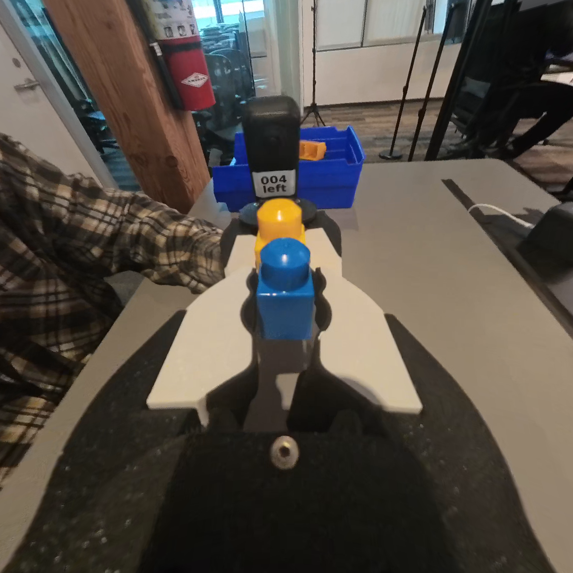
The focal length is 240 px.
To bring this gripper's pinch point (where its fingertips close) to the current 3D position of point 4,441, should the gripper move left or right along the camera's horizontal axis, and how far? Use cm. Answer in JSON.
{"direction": "left", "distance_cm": 29.7}

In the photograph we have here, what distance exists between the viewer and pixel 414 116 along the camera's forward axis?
359.0 centimetres

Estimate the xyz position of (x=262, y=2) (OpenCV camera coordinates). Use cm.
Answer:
(-33.5, -391.2, 330.8)

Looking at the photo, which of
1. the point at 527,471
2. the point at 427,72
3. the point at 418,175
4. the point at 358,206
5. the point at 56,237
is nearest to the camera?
the point at 527,471

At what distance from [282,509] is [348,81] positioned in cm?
538.9

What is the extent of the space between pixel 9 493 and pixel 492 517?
0.362 metres

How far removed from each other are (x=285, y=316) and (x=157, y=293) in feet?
1.044

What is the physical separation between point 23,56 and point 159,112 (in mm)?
1814

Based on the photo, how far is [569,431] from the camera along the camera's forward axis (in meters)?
0.219

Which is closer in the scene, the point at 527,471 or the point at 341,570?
the point at 341,570

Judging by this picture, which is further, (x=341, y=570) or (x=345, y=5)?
(x=345, y=5)

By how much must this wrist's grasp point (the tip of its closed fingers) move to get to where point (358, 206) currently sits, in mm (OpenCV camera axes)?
(154, -162, 369)

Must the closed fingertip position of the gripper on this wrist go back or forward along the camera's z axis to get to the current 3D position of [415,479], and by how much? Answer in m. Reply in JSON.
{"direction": "back", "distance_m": 0.098}

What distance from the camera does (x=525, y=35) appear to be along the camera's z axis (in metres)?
1.423

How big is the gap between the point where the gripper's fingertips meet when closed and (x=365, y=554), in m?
0.118

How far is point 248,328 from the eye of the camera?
0.104 m

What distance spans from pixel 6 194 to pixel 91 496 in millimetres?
410

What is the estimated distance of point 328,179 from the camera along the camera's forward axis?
45.5cm

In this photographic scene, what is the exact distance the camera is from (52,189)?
1.035 ft

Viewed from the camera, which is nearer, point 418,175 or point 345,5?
point 418,175

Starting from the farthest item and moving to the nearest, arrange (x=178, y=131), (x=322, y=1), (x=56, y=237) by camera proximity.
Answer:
(x=322, y=1), (x=178, y=131), (x=56, y=237)

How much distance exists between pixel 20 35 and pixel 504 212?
2.588m

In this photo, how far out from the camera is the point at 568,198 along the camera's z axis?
1.776m

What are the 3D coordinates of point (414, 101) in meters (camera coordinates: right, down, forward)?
(2.210, -3.190, 4.154)

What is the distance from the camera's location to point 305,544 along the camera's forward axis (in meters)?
0.038

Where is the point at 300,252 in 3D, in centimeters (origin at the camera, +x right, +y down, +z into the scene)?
(0.7, -1.7, 11.7)

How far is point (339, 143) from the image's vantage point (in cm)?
58.8
